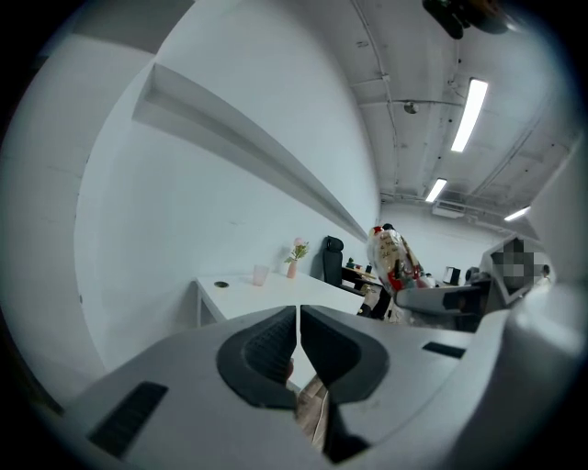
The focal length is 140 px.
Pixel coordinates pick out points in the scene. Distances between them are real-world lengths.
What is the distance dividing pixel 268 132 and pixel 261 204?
0.40 metres

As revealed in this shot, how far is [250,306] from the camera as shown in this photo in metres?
0.48

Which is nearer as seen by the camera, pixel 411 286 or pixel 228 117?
pixel 411 286

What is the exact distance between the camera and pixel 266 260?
0.93 m

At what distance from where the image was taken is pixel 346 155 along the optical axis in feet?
4.44

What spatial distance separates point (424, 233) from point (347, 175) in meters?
4.48

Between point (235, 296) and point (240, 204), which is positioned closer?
point (235, 296)

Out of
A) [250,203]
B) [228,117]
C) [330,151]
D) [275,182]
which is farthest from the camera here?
[330,151]

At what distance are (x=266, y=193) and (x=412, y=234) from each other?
5224 millimetres

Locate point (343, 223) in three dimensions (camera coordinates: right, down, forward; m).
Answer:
(0.715, -0.170, 2.007)

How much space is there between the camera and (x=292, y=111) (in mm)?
644

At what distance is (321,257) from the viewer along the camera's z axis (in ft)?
5.24

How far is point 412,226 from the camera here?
396.7 cm

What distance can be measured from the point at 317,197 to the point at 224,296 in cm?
113.9

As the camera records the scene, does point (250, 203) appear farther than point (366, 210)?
No

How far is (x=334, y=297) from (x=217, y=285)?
645mm

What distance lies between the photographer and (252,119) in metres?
0.48

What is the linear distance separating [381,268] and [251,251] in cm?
74.9

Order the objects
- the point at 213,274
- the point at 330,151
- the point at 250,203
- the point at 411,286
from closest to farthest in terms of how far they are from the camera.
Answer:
the point at 411,286 → the point at 213,274 → the point at 250,203 → the point at 330,151

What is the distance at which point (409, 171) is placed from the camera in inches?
111.73

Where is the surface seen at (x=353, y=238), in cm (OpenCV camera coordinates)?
(114.1, 6.7, 261.2)

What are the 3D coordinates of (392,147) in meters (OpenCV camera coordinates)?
(1.933, -1.744, 2.146)

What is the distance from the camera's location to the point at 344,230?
210.3 centimetres
